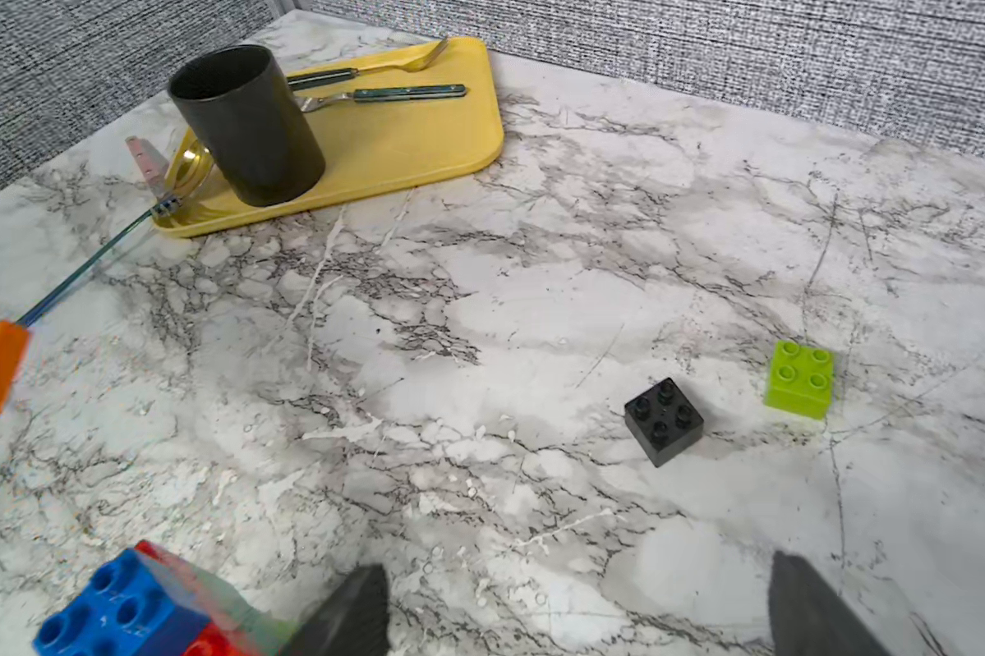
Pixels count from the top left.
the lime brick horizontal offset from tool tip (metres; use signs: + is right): 0.124
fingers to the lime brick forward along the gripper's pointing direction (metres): 0.197
